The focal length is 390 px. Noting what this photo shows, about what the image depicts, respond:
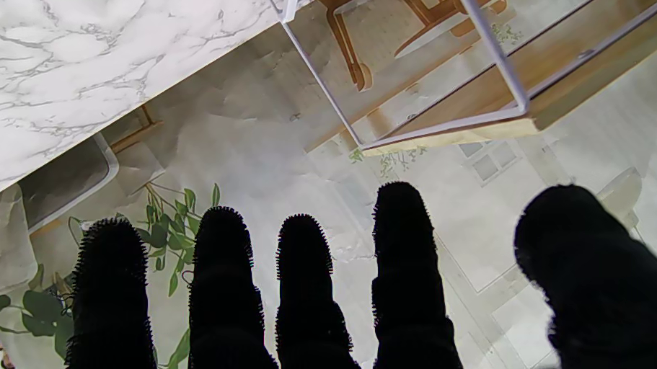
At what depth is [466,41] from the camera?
2.340 ft

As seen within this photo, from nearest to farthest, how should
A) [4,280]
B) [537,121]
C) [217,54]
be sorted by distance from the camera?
[537,121], [217,54], [4,280]

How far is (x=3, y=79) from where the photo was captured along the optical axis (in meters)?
0.247

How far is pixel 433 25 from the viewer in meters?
0.705

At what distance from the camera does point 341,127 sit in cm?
67.5

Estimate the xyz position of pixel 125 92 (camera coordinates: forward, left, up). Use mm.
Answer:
(394, 206, 94)

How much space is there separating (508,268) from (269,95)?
511 mm

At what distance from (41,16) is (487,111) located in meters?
0.247

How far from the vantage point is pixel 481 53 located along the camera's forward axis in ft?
2.347

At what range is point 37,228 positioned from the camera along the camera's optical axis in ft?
2.029

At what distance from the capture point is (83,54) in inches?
10.95

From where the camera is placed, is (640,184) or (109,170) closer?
(109,170)

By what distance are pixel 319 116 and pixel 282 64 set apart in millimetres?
110

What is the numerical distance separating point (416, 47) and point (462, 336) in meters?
0.508

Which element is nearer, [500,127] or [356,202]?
[500,127]

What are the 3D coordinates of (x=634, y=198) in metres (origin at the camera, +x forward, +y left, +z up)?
(0.752, -0.579, -0.026)

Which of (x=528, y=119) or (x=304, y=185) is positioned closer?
(x=528, y=119)

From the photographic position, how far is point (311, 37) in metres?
0.676

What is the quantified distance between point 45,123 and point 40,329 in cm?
43.2

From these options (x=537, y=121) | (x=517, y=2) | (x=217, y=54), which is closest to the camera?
(x=537, y=121)

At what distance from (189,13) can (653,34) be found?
0.304 m

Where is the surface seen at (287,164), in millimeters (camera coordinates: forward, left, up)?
(660, 69, 34)

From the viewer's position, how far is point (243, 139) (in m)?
0.655
